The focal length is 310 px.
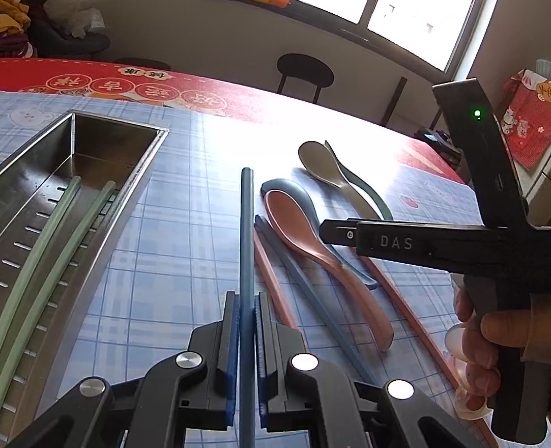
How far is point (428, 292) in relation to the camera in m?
0.260

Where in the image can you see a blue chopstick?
[245,237]

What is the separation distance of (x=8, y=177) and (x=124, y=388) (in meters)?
0.166

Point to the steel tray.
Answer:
(125,207)

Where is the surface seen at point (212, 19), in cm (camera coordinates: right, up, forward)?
(-22.9, 80.9, 103.2)

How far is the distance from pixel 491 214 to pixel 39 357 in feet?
0.657

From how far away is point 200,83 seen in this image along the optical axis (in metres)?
0.509

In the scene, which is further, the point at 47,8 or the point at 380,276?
the point at 47,8

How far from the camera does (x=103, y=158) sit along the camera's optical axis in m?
0.242

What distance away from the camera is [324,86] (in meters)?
1.232

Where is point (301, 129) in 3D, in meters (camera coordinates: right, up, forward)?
(0.042, 0.148, 0.476)

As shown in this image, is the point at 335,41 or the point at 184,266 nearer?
the point at 184,266

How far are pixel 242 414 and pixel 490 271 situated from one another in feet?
0.402

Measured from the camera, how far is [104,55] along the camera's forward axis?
3.237 feet

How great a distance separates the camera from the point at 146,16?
94.7 cm

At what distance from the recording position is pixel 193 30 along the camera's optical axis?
1.041 m

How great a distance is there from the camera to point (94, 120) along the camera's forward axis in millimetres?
222

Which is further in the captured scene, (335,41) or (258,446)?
(335,41)

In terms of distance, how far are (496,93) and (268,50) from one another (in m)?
1.485
